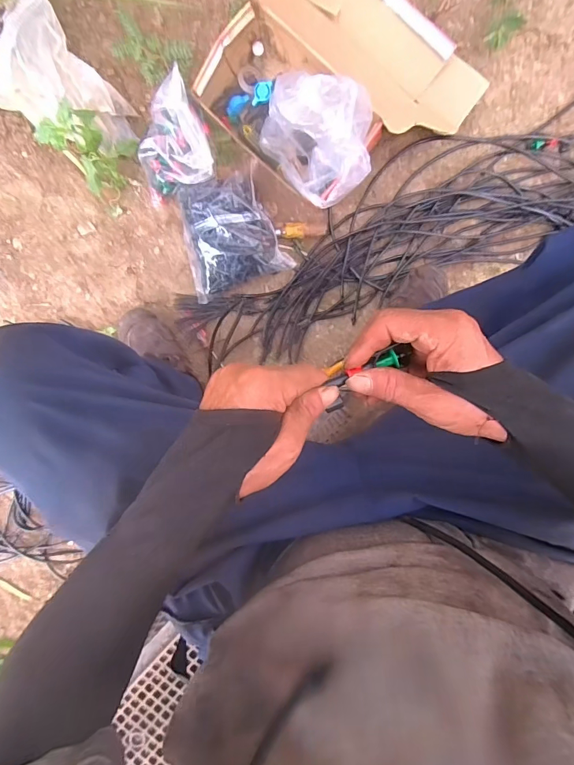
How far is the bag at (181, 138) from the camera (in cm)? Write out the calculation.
Edge pixels: (165, 77), (208, 180)
True size ≈ 19.5 cm
Size in the image = √((208 - 165)² + (180 - 77)²) = 112 px
Focal length ≈ 400 px
Distance = focal length · true size / size in the image = 400 · 19.5 / 112 = 69.6 cm
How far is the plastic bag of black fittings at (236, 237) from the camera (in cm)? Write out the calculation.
Edge pixels: (206, 181), (246, 283)
True size ≈ 20.1 cm
Size in the image = √((246 - 206)² + (283 - 181)²) = 110 px
Distance = focal length · true size / size in the image = 400 · 20.1 / 110 = 73.1 cm
